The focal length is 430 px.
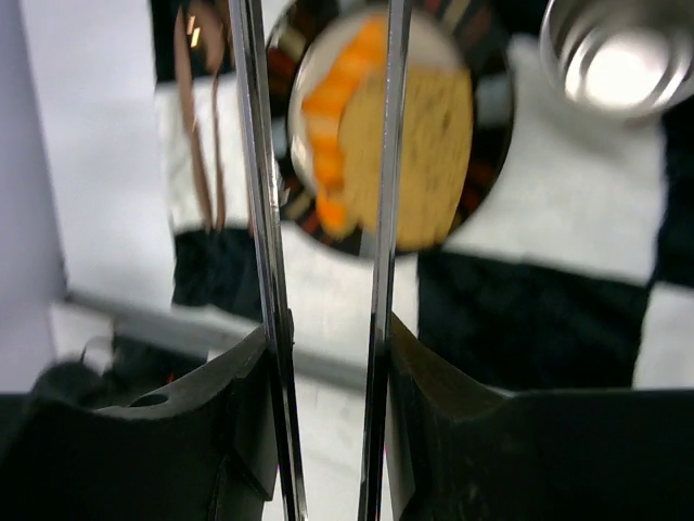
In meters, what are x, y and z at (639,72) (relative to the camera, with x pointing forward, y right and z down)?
(0.235, 0.161, -0.106)

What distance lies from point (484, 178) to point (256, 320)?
274mm

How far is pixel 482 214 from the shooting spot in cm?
30.7

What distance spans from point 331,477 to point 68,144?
551mm

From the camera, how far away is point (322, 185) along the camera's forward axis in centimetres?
32.7

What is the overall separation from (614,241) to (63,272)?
78.5 cm

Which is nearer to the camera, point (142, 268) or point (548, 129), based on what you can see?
point (548, 129)

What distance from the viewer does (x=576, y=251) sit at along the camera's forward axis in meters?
0.277

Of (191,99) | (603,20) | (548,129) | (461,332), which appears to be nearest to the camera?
(603,20)

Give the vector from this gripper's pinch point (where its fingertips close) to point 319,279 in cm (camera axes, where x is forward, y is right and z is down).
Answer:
(24.5, -2.2, -0.5)

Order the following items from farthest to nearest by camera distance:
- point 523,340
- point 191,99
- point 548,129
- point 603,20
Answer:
1. point 191,99
2. point 523,340
3. point 548,129
4. point 603,20

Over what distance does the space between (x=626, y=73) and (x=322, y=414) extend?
37.9 centimetres

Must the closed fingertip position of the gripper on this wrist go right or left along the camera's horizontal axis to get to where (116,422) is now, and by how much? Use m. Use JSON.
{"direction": "left", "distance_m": 0.017}

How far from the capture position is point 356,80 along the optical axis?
11.38 inches

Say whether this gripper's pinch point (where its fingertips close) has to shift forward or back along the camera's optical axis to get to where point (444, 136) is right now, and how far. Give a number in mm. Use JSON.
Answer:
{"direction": "forward", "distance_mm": 129}

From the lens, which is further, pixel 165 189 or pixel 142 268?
pixel 142 268

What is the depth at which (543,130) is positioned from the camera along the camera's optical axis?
0.272 meters

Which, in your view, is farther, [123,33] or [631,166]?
[123,33]

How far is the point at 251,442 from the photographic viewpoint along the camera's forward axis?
3.24 inches

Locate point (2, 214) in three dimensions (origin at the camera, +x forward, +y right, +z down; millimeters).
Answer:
(641, -525, -75)

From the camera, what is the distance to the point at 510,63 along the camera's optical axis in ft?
0.859

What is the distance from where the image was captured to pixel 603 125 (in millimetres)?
253

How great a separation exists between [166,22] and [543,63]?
363mm

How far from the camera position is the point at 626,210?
0.255m

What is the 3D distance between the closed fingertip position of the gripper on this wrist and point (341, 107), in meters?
0.190

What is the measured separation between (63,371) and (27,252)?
31.1 cm

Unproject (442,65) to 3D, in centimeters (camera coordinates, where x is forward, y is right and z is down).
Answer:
(29.3, 6.4, -13.6)
